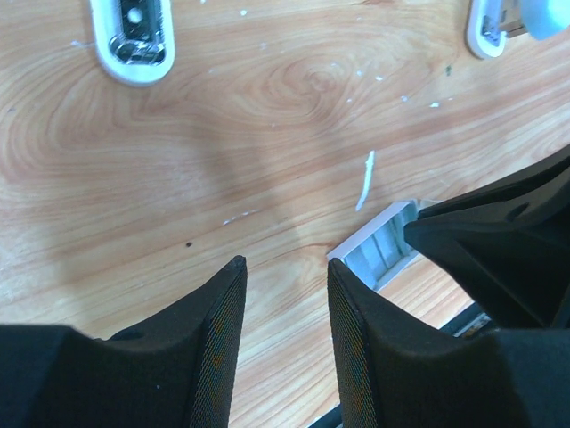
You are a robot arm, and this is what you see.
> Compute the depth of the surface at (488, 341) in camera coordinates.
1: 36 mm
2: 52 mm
1
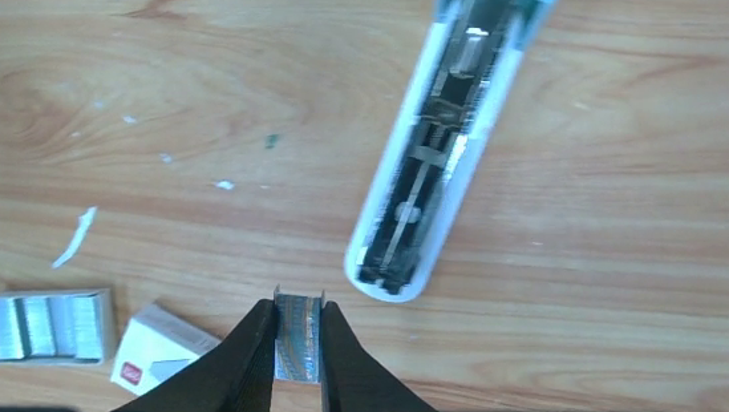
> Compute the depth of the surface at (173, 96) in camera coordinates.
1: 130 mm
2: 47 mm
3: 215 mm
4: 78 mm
3
